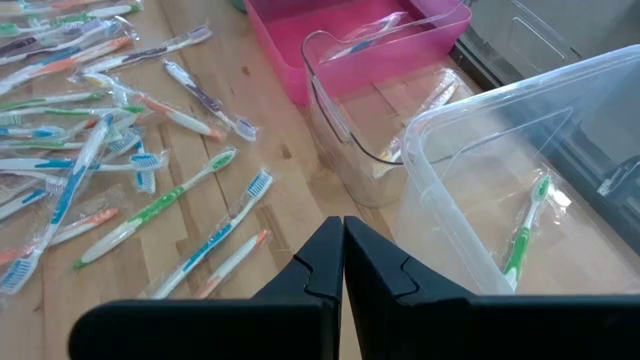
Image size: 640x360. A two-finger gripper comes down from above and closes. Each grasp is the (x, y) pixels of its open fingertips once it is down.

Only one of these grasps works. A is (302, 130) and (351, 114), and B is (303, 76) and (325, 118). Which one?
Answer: A

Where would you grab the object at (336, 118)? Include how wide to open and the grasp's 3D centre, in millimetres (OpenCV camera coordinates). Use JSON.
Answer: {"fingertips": [[303, 133], [361, 129]], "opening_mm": 56, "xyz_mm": [14, -44, 306]}

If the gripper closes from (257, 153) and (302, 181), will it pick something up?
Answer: No

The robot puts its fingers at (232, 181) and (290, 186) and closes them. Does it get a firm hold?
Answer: Yes

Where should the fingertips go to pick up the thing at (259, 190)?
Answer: [[244, 180], [274, 198]]

